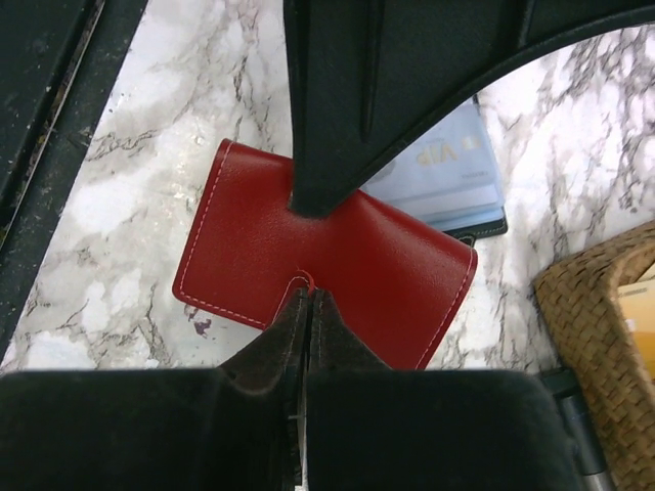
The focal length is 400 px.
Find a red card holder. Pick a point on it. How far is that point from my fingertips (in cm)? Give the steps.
Where the fingertips would meet: pixel (314, 301), depth: about 14.9 cm
Red card holder: pixel (396, 275), depth: about 14.6 cm
Forward = object depth - fingertip depth = 14.6 - 14.9 = -0.3 cm
Right of the fingertips: about 3.0 cm
Down from the fingertips: about -1.0 cm
Straight-line distance = sqrt(forward^2 + right^2 + down^2) = sqrt((-0.3)^2 + 3.0^2 + (-1.0)^2) = 3.2 cm
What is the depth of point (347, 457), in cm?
2.9
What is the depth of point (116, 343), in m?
0.220
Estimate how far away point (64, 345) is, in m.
0.215
